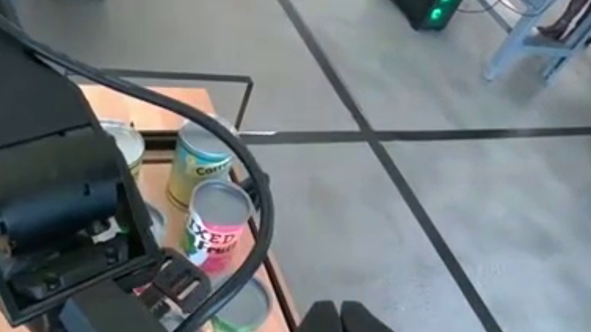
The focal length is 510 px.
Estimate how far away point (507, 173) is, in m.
2.673
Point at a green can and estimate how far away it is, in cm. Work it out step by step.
Pixel: (203, 158)
Opposite edges: (172, 162), (228, 173)
Size in pixels = sqrt((228 - 172)^2 + (173 - 162)^2) = 57 px
Real size ≈ 6.4 cm
Distance from the camera = focal length * real size / size in pixels = 510 * 6.4 / 57 = 57.3 cm
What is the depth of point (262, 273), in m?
0.604
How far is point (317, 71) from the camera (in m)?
2.738
